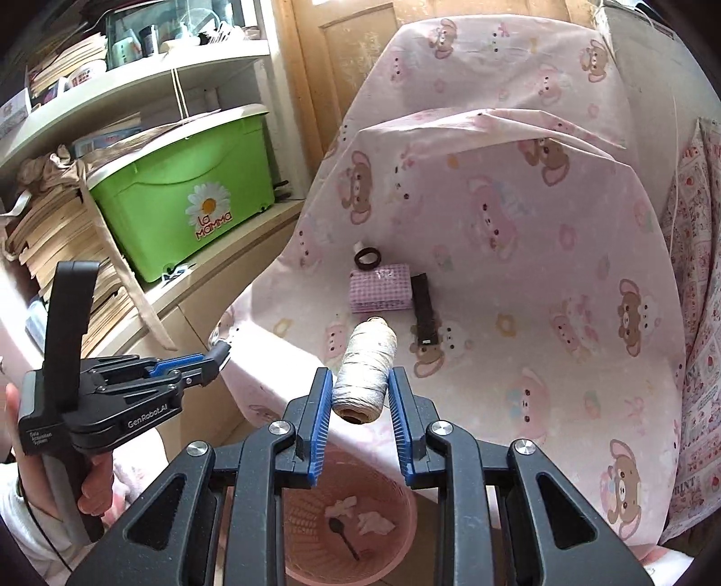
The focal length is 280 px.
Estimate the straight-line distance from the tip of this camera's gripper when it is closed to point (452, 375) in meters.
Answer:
0.148

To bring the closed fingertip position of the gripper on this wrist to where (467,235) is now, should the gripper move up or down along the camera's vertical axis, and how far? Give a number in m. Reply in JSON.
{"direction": "up", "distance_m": 0.112}

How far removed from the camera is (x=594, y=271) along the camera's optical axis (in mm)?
219

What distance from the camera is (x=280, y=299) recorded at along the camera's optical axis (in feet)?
1.215

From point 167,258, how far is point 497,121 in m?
0.595

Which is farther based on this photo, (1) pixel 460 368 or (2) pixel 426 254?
(2) pixel 426 254

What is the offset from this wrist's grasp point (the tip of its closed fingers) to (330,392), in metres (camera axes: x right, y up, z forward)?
(-0.013, 0.000, -0.020)

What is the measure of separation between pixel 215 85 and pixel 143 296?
2.308 ft

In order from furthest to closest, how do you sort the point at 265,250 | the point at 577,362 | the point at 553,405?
the point at 265,250 > the point at 577,362 > the point at 553,405

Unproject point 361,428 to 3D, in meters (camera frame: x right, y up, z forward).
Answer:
(0.001, -0.106, 0.219)

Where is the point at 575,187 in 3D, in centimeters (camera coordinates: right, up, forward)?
(20.1, 10.9, 18.3)

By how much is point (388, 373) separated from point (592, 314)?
0.287 meters

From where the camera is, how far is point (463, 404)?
220 millimetres

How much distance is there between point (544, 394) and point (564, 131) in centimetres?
29.4

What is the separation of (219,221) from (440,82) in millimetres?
529

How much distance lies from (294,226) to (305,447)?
0.666 metres

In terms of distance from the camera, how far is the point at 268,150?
0.647 metres

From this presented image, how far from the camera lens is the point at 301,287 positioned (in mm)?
378

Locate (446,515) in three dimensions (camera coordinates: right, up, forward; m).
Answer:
(0.019, -0.046, 0.046)

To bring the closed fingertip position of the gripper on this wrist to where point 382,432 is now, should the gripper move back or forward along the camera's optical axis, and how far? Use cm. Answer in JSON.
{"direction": "forward", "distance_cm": 8.4}

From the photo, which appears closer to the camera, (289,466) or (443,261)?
(289,466)

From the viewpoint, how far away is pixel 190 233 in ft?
1.613

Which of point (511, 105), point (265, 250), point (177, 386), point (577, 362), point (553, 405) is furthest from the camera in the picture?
point (265, 250)

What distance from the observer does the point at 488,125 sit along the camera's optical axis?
0.197m

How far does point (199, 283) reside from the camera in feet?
1.641

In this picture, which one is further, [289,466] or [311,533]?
[311,533]

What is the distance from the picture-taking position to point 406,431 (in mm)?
78
